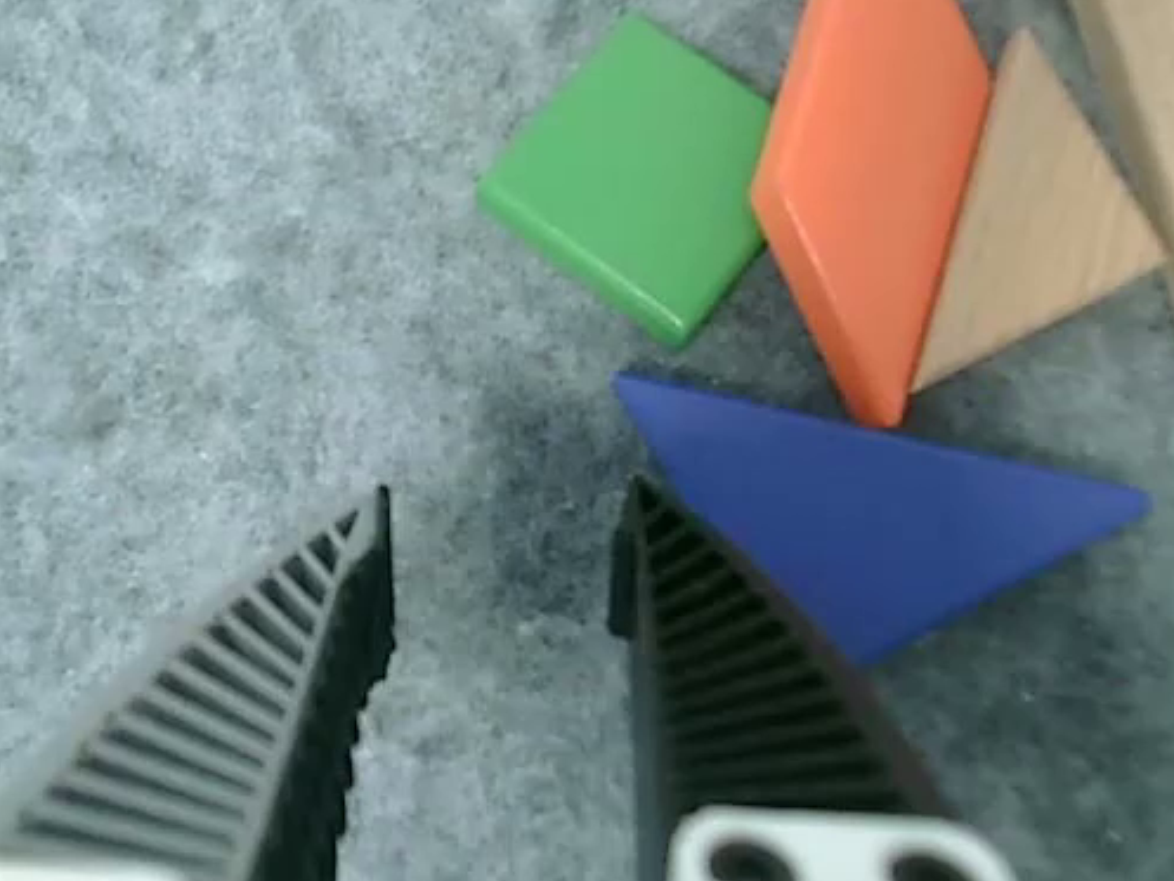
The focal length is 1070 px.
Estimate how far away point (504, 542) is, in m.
0.14
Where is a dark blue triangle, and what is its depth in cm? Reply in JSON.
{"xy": [889, 523], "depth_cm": 12.1}
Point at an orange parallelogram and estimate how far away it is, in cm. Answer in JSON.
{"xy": [875, 260], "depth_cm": 12.2}
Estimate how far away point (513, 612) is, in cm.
14.0
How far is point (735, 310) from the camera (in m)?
0.14
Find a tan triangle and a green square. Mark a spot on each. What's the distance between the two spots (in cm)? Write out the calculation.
Tan triangle: pixel (1028, 225), depth ≈ 12.5 cm
Green square: pixel (634, 178), depth ≈ 13.2 cm
Gap across the image ≈ 4.5 cm
Depth gap = 13.2 - 12.5 = 0.7 cm
Distance = sqrt(gap across the image^2 + depth gap^2) = sqrt(4.5^2 + 0.7^2) = 4.6 cm
